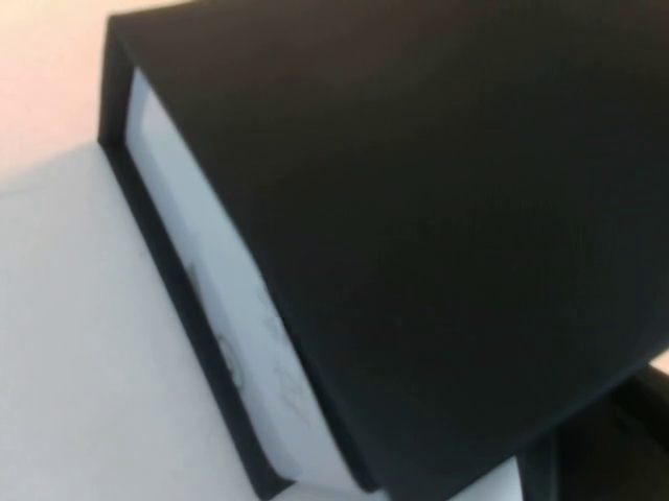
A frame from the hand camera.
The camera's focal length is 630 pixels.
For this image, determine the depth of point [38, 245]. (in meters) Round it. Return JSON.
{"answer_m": 0.11}

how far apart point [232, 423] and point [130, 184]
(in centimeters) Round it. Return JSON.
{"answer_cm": 5}

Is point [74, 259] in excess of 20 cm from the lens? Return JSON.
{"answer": false}

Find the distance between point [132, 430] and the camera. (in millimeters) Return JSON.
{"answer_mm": 109}

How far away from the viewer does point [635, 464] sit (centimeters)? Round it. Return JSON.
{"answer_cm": 7}

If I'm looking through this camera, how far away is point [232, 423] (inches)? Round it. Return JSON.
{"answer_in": 5}

